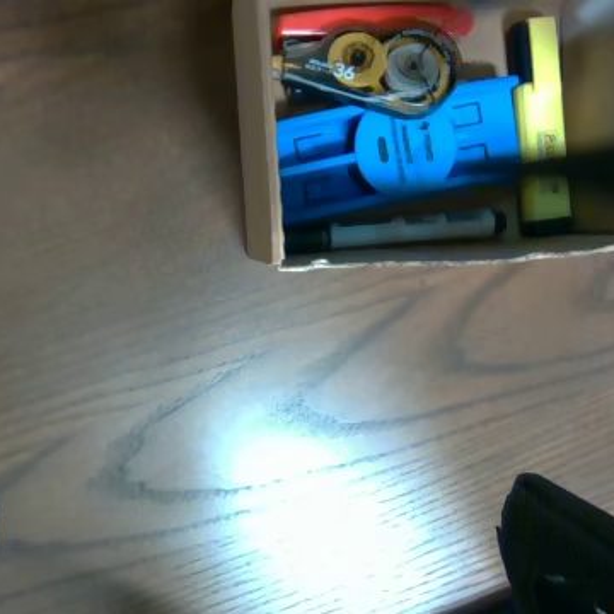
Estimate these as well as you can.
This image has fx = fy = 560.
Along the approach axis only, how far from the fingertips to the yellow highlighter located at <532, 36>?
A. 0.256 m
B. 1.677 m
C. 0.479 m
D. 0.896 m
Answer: A.
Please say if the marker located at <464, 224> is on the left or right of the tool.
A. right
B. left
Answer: A.
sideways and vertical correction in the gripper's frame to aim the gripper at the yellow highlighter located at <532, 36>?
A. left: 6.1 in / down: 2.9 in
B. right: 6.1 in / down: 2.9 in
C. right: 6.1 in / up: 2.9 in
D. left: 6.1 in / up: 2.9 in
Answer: C.
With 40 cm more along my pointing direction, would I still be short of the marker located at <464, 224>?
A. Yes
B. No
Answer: B.
